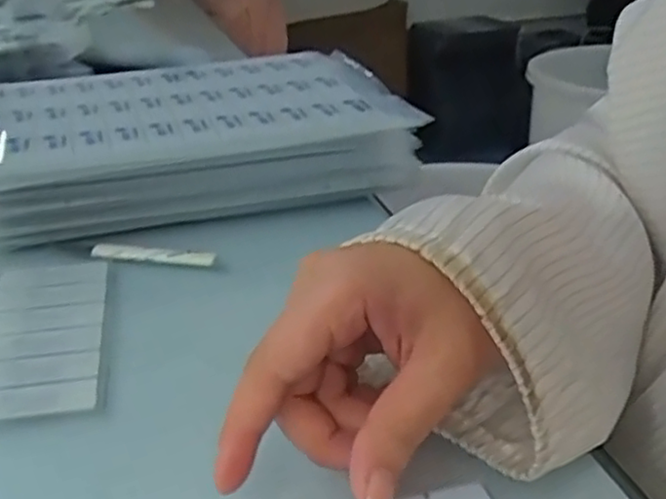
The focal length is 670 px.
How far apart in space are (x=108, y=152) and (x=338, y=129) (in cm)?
14.0

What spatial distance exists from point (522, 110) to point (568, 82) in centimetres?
74.6

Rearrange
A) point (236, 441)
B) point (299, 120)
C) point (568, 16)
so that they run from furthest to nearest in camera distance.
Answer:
point (568, 16)
point (299, 120)
point (236, 441)

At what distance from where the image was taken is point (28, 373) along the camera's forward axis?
294mm

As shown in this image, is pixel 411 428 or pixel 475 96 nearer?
pixel 411 428

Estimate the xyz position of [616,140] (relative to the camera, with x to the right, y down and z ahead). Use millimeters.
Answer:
(128, -48, 326)

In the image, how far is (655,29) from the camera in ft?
1.009

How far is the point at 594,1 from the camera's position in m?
2.129

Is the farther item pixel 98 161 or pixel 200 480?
pixel 98 161

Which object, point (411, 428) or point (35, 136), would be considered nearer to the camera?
point (411, 428)

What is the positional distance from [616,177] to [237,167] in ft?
0.680

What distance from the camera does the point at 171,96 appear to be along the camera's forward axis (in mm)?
484

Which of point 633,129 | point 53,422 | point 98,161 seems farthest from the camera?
point 98,161

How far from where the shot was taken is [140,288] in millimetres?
364

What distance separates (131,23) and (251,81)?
0.911 m

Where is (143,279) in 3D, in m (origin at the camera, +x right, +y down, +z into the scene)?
(-0.108, 0.017, 0.374)

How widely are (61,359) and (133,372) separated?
1.46 inches

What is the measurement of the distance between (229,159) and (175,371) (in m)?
0.153

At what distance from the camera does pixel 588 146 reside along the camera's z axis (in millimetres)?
374

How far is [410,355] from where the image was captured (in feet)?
0.770

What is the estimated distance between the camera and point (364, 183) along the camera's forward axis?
0.452 meters

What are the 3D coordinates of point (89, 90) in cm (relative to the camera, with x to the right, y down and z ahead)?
(-18.3, -11.9, 49.9)

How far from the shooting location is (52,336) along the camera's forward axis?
0.317 meters
